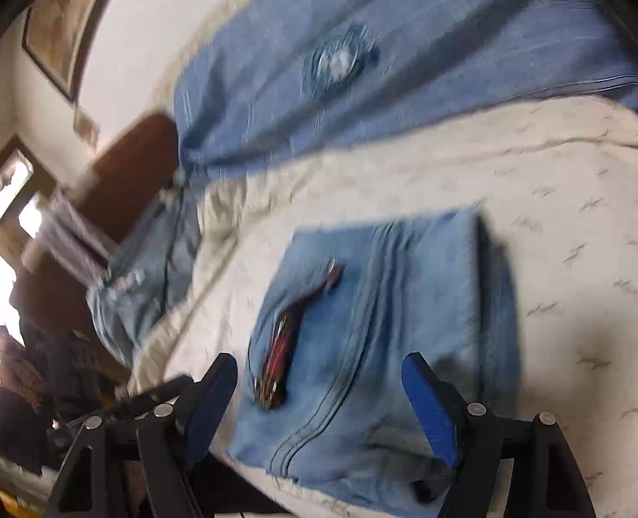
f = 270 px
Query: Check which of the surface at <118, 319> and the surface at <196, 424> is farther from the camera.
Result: the surface at <118, 319>
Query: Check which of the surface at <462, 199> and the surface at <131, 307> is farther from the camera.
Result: the surface at <131, 307>
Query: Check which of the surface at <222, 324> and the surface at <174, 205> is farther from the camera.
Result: the surface at <174, 205>
